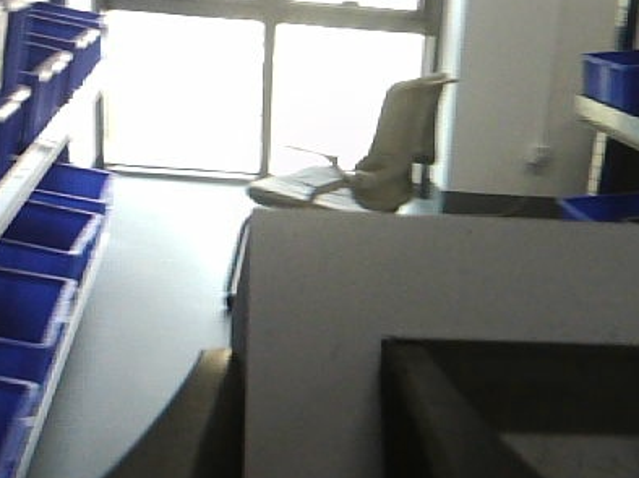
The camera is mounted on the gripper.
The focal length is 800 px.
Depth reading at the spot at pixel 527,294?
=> 0.13 m, roughly.
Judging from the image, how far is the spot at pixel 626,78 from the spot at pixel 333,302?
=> About 2.71 m apart.
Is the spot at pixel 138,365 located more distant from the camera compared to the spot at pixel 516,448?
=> yes
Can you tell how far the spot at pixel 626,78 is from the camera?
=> 2.59 m.
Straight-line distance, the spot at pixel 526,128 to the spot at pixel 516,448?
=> Around 4.00 m, point to point.
